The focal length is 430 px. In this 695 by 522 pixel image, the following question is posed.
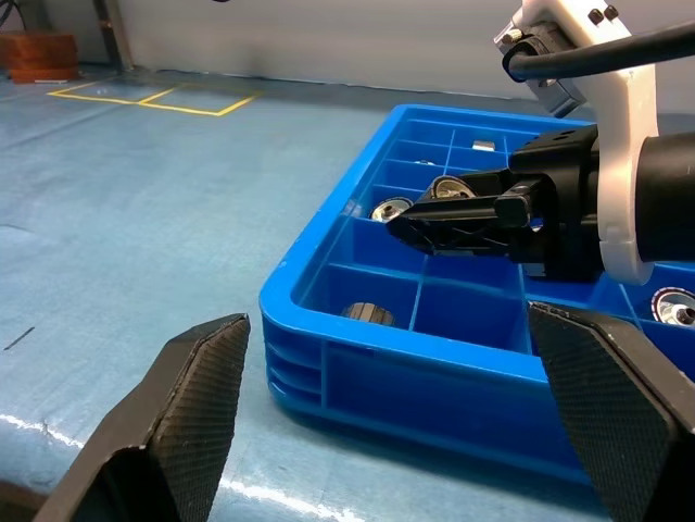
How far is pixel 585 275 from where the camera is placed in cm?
17.7

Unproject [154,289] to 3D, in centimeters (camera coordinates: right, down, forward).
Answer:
(-14.2, 1.8, 30.4)

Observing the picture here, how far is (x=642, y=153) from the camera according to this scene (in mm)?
151

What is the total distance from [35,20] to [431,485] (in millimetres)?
1194

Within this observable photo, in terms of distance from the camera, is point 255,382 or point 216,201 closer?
point 255,382

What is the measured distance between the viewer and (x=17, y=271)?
12.58 inches

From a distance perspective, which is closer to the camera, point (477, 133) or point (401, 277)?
point (401, 277)

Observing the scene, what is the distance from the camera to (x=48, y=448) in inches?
8.30

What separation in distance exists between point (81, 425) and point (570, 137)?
275mm

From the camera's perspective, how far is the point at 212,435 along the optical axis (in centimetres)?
7.8

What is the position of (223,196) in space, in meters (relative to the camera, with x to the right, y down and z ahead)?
(-0.128, -0.069, 0.423)

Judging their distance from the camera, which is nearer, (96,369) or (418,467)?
(418,467)

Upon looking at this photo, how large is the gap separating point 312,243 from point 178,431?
0.164 meters

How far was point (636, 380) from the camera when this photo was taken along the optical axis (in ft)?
0.220

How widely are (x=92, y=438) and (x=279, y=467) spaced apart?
0.150 m

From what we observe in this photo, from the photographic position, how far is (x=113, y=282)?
311mm

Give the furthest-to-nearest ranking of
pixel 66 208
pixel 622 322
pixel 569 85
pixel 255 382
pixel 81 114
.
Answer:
pixel 81 114 > pixel 66 208 > pixel 255 382 > pixel 569 85 > pixel 622 322

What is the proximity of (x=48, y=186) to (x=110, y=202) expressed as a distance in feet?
0.295

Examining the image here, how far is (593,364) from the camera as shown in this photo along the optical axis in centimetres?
7.7

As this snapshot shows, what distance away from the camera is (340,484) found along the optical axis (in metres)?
0.187

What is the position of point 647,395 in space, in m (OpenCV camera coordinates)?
(0.045, 0.020, 0.064)

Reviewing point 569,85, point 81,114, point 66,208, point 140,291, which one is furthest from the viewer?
point 81,114

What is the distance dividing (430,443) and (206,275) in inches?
8.08
